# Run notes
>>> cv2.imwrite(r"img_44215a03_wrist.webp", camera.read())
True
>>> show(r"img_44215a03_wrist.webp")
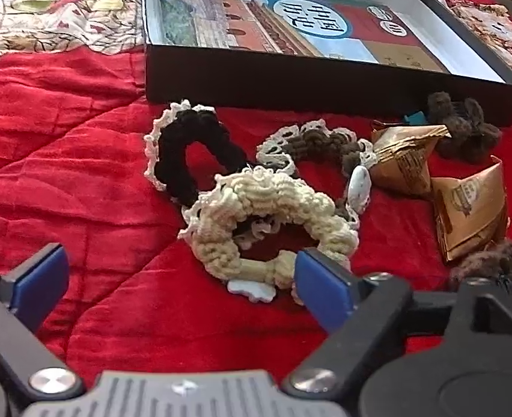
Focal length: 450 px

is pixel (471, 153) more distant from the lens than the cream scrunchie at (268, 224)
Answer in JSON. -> {"value": true}
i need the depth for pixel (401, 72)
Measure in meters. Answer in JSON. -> {"value_m": 0.281}
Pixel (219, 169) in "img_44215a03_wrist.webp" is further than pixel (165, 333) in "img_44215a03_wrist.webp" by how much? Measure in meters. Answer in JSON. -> {"value_m": 0.067}
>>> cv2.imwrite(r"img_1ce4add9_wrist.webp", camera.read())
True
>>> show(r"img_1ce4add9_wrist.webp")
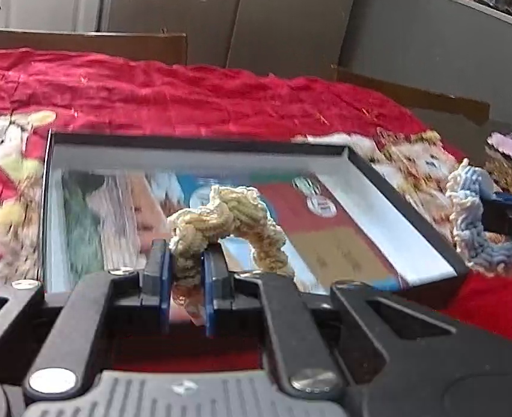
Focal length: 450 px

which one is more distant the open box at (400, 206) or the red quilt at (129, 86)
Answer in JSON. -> {"value": "red quilt"}
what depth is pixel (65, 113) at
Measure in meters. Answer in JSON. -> {"value_m": 0.467}
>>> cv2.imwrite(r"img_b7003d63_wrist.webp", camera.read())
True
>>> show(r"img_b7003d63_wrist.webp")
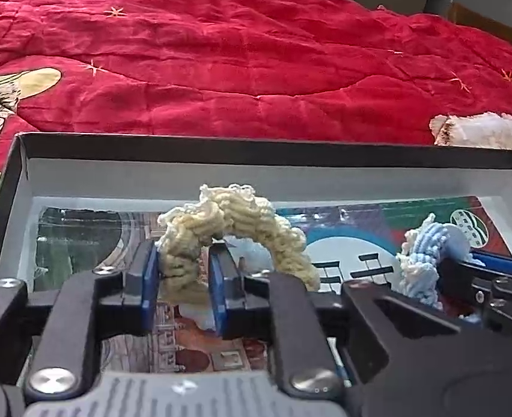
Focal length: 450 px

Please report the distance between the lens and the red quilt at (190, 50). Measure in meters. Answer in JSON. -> {"value_m": 0.334}
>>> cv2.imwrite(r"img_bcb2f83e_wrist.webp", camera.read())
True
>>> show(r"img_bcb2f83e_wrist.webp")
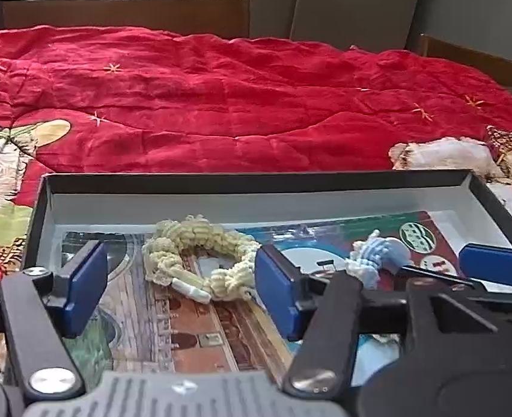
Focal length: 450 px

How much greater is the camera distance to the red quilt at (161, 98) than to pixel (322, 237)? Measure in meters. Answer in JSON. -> {"value_m": 0.106}
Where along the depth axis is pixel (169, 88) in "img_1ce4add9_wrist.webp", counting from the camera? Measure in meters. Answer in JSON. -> {"value_m": 0.609}
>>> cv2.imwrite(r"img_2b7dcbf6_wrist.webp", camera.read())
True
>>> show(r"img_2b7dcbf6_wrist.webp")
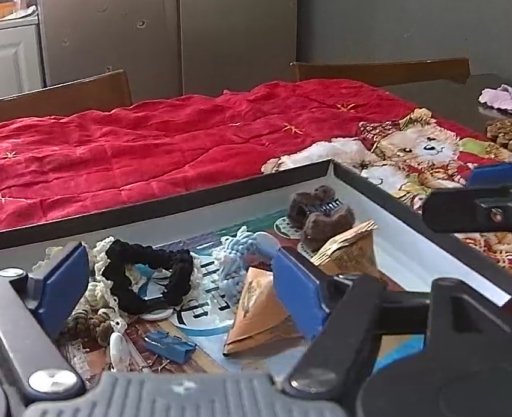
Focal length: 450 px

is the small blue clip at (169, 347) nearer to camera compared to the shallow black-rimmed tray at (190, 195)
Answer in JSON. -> {"value": true}
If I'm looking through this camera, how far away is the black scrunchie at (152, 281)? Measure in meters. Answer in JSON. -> {"value_m": 0.284}
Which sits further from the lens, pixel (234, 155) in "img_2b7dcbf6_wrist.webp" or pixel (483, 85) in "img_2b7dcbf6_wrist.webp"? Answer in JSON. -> {"value": "pixel (483, 85) in \"img_2b7dcbf6_wrist.webp\""}
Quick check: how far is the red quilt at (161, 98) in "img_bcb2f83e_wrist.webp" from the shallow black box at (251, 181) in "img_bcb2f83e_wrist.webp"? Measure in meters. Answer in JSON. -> {"value_m": 0.168}
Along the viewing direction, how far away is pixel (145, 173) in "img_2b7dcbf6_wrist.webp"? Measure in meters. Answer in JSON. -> {"value_m": 0.441}
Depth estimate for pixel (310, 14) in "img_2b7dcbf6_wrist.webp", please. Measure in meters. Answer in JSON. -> {"value_m": 1.562}
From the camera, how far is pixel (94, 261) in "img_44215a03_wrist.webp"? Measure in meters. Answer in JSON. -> {"value_m": 0.182}
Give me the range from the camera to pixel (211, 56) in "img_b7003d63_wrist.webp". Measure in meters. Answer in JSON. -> {"value_m": 0.335}
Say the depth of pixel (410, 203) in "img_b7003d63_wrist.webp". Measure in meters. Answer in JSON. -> {"value_m": 0.255}
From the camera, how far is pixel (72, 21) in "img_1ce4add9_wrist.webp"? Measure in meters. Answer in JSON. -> {"value_m": 1.585}
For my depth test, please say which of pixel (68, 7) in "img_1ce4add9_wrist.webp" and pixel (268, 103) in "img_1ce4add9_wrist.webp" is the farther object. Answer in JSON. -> {"value": "pixel (68, 7) in \"img_1ce4add9_wrist.webp\""}
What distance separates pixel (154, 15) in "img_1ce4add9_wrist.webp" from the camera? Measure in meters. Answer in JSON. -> {"value_m": 1.363}
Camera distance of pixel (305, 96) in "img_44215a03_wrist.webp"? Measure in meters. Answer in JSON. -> {"value_m": 0.280}
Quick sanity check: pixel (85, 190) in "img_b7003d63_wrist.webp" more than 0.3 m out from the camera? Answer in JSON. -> {"value": false}
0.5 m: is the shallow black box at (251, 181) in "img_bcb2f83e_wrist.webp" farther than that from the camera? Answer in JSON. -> {"value": false}
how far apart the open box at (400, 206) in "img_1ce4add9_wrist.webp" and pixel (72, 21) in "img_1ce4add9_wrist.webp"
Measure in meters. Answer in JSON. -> {"value_m": 1.639}
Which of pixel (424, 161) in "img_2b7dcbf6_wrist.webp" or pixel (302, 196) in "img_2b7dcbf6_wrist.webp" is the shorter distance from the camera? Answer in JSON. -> {"value": "pixel (302, 196) in \"img_2b7dcbf6_wrist.webp\""}
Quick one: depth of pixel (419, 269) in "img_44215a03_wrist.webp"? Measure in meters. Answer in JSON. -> {"value_m": 0.218}
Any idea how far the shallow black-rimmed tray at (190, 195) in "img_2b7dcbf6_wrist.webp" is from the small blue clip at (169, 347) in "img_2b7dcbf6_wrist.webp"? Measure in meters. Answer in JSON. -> {"value_m": 0.134}
